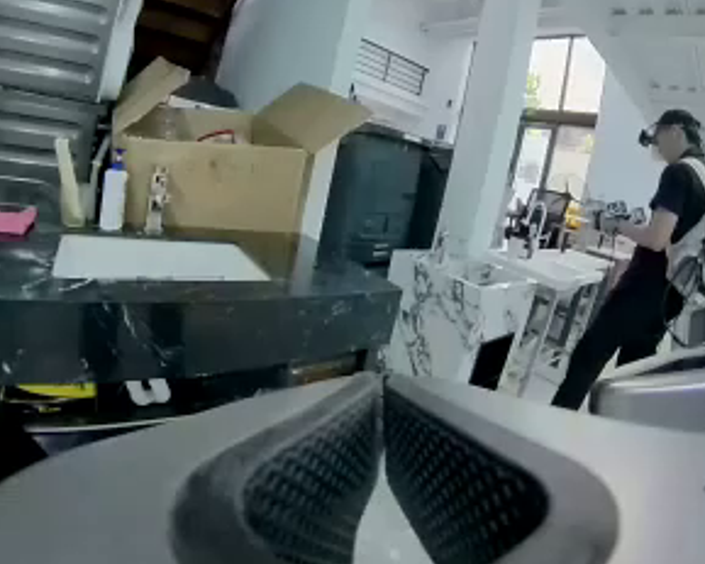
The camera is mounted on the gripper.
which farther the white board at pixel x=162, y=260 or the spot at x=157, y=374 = white board at pixel x=162, y=260
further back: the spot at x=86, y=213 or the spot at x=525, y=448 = spot at x=86, y=213
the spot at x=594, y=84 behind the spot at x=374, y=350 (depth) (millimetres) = 3770
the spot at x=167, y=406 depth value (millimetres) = 985
